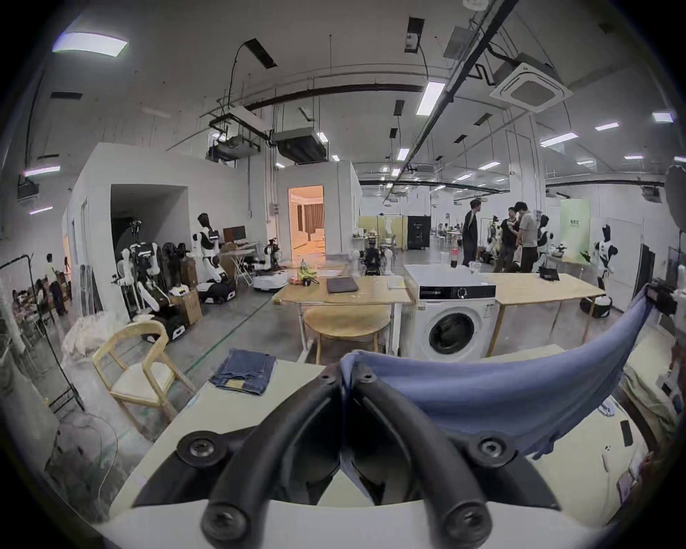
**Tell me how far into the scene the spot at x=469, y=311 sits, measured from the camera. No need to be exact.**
I'd estimate 118 cm.

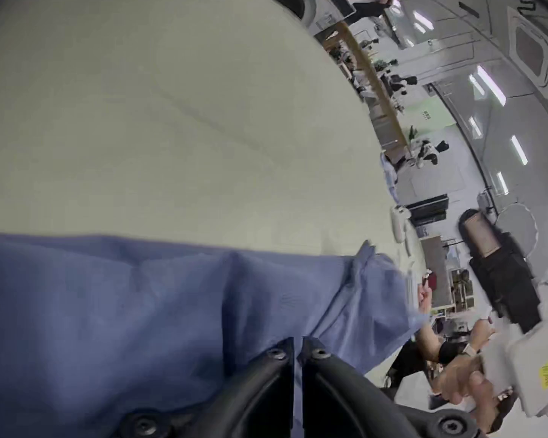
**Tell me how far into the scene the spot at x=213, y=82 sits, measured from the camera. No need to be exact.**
I'd estimate 15 cm.

